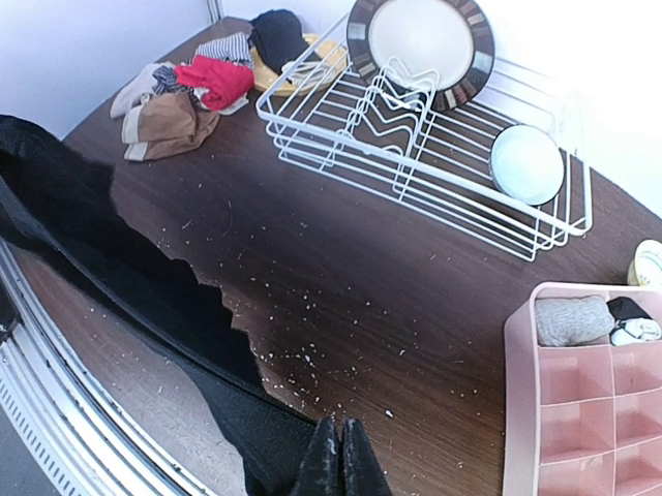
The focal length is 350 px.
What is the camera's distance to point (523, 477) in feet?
0.81

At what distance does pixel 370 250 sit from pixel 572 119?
0.42 m

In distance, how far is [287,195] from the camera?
0.46 metres

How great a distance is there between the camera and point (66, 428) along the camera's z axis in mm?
303

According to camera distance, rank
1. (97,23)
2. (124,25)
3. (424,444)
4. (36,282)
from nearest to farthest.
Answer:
(424,444)
(36,282)
(97,23)
(124,25)

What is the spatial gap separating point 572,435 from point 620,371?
115mm

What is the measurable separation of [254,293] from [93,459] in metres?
0.29

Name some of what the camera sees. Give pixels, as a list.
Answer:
- cloth (124, 279)

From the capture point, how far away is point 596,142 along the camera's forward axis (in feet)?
1.54

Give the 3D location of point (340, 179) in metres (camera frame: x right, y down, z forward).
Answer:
(0.006, -0.088, 0.459)

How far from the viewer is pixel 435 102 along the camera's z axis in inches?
19.79

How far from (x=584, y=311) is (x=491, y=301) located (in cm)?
11.7

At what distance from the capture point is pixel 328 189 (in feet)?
1.52

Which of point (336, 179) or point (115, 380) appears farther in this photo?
point (336, 179)

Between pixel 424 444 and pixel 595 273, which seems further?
pixel 595 273

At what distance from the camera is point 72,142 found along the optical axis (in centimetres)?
51.9

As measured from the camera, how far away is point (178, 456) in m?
0.31

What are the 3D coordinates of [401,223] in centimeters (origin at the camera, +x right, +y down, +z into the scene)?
(8.4, -2.8, 44.1)
